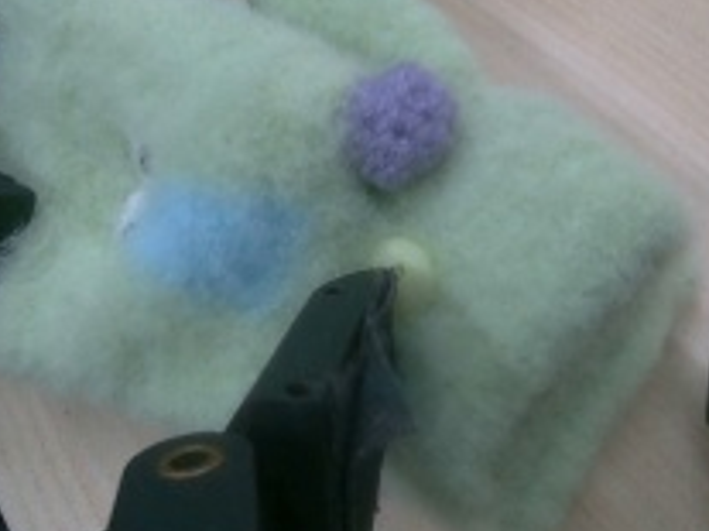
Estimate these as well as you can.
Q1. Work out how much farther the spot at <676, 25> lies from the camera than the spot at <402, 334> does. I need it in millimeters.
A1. 39

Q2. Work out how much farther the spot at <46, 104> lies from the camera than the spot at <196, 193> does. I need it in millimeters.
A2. 27

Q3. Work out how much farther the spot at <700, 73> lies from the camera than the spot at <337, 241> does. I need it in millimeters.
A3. 32

